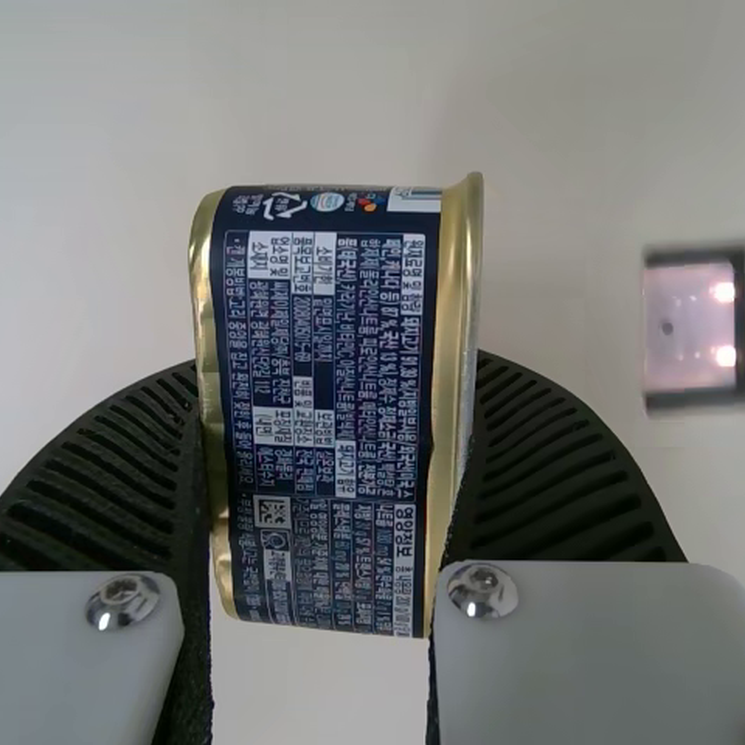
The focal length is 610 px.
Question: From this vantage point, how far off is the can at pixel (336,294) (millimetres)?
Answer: 96 millimetres

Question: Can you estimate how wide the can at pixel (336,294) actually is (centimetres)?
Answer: 4.6 centimetres

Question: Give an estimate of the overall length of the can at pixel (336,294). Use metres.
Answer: 0.079 metres

